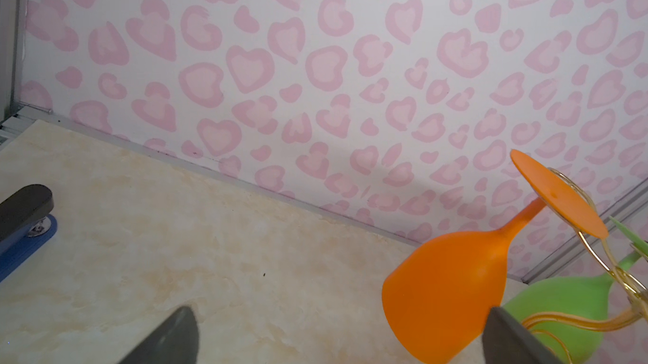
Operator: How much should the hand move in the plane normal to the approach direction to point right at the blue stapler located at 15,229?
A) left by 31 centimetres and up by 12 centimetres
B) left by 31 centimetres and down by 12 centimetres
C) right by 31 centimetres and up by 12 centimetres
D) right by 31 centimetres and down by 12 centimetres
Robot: B)
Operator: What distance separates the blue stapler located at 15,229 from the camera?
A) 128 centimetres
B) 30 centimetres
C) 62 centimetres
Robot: B)
